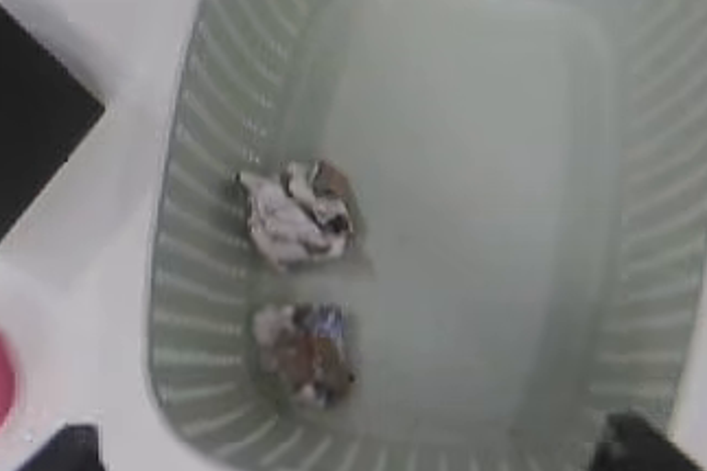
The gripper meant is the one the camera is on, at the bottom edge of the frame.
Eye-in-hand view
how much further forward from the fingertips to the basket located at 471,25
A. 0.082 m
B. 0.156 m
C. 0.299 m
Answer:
C. 0.299 m
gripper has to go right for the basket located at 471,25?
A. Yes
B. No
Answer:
A. Yes
